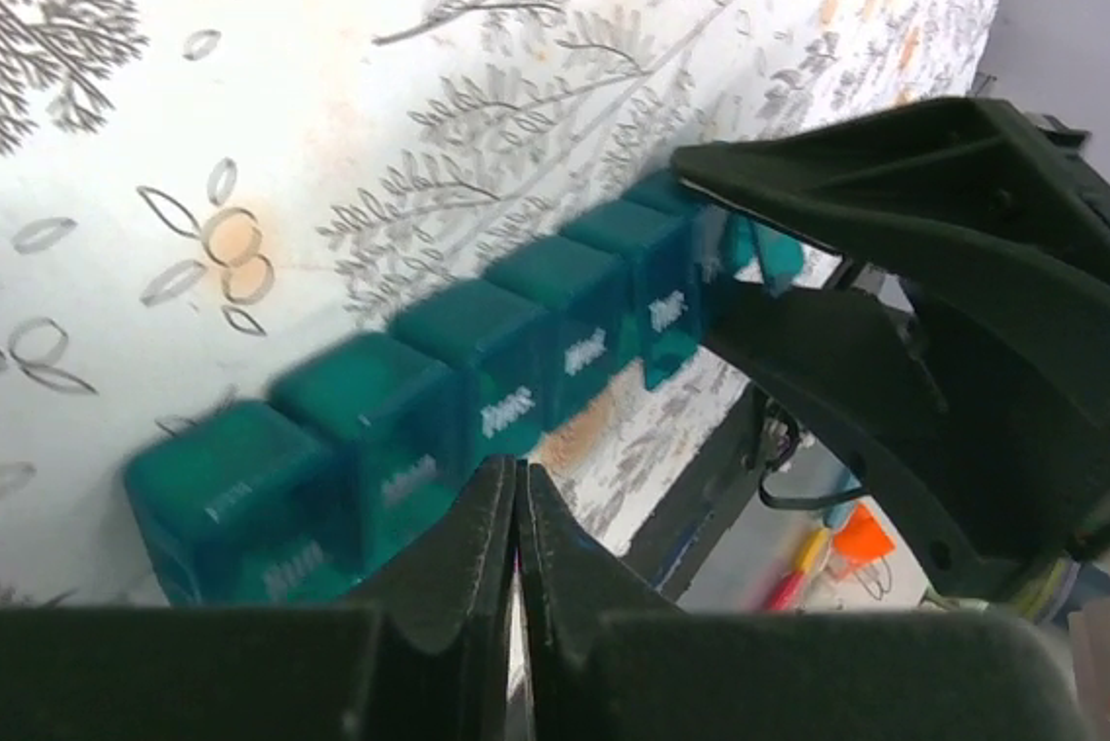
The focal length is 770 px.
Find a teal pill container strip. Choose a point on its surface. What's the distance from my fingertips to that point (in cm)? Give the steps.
Where the fingertips would meet: pixel (515, 475), depth ≈ 14.9 cm
Teal pill container strip: pixel (245, 511), depth ≈ 11.3 cm
Ahead = object depth - fingertip depth = 11.3 - 14.9 = -3.6 cm
Right of the fingertips ≈ -4.0 cm
Down from the fingertips ≈ 0.1 cm
Distance = sqrt(ahead^2 + right^2 + down^2) = sqrt((-3.6)^2 + (-4.0)^2 + 0.1^2) = 5.4 cm
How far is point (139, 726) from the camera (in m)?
0.030
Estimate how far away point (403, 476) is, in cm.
13.9
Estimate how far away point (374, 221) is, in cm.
14.2
